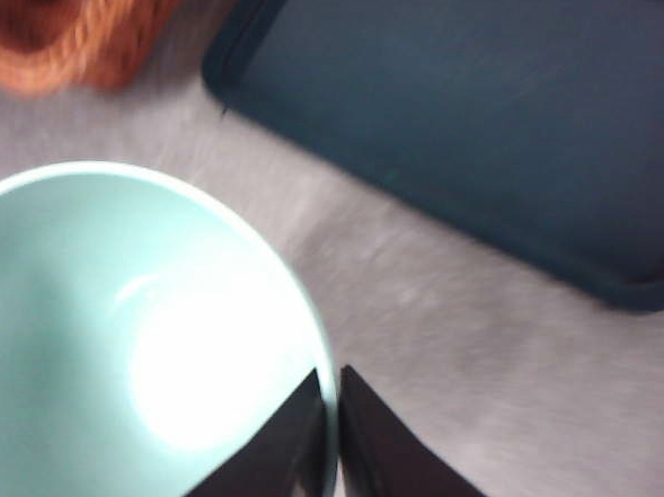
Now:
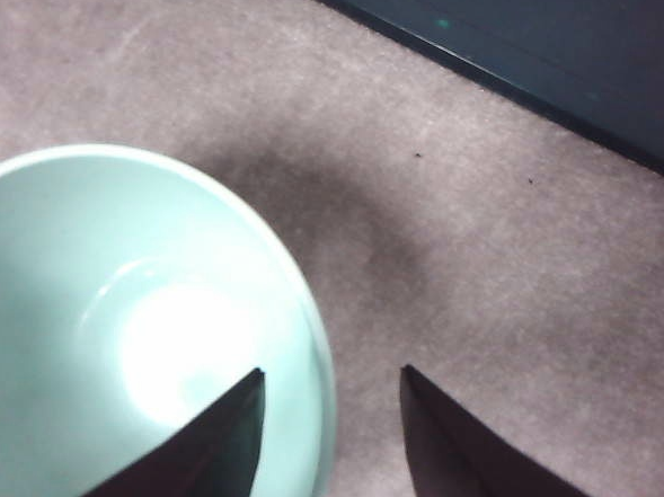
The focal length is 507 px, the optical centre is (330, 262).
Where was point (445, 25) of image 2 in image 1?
[393, 175]
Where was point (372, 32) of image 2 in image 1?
[349, 177]
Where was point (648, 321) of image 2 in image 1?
[521, 359]
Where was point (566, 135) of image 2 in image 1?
[468, 242]
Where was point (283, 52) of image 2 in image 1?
[294, 188]
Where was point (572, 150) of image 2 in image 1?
[471, 251]
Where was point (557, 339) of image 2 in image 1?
[465, 371]
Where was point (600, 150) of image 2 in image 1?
[488, 251]
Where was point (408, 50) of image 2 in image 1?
[371, 188]
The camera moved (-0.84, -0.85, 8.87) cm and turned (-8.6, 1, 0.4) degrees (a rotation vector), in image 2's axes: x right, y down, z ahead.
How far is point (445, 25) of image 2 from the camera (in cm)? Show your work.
In image 1: (393, 175)
Lens distortion: small
With the camera's turn undone = (393, 175) rotated by (8.6, -1, -0.4) degrees = (385, 94)
Parallax in y = 94 - 25 = 69 px
Pixels from centre = 94 - 262 = -168 px
Depth = (focal length * move down - pixels from centre * move ahead) / parallax = (507 * (-0.85) - (-168) * 8.87) / 69 = (-430.95 - (-1490.16)) / 69 = 1059.21 / 69 = 15.4 cm
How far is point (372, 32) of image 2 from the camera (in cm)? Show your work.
In image 1: (349, 177)
Lens distortion: small
With the camera's turn undone = (349, 177) rotated by (8.6, -1, -0.4) degrees = (340, 96)
Parallax in y = 96 - 32 = 64 px
Pixels from centre = 96 - 262 = -166 px
Depth = (focal length * move down - pixels from centre * move ahead) / parallax = (507 * (-0.85) - (-166) * 8.87) / 64 = (-430.95 - (-1472.42)) / 64 = 1041.47 / 64 = 16.3 cm
